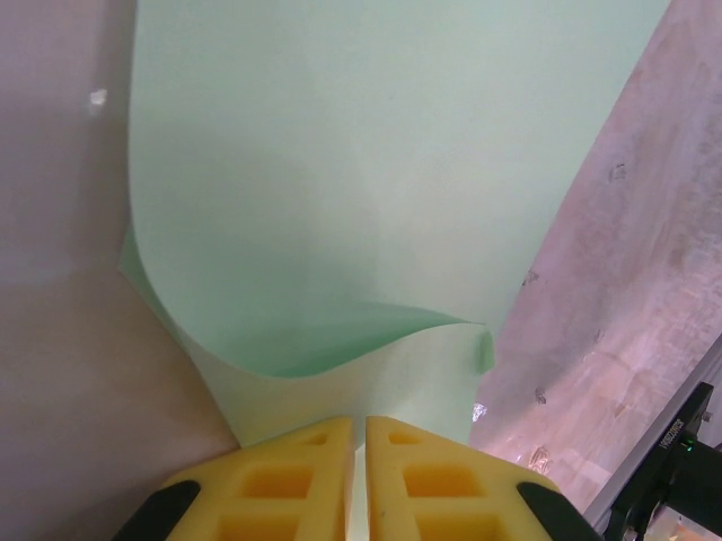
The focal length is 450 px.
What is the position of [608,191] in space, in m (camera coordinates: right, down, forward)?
(0.084, -0.027, 0.145)

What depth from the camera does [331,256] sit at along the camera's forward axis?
76mm

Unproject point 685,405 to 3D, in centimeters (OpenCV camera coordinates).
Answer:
(29.6, 11.7, 39.1)

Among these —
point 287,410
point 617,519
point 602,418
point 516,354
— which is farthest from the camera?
point 617,519

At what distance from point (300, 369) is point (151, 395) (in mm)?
25

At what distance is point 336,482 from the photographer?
0.065m

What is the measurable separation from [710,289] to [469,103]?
32.5 centimetres

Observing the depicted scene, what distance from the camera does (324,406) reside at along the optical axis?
8.5 centimetres

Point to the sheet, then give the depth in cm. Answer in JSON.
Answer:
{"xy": [339, 169], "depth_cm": 7.2}

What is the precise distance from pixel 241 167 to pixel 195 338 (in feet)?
0.083

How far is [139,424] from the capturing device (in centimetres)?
6.3

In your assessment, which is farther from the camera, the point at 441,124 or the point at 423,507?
the point at 441,124

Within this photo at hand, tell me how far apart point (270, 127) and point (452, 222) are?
0.048m

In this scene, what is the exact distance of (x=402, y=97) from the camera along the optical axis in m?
0.076

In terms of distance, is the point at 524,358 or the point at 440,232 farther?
the point at 524,358

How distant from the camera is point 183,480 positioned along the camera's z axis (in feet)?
0.210

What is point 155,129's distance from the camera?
0.053m

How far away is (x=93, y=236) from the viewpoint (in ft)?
0.171
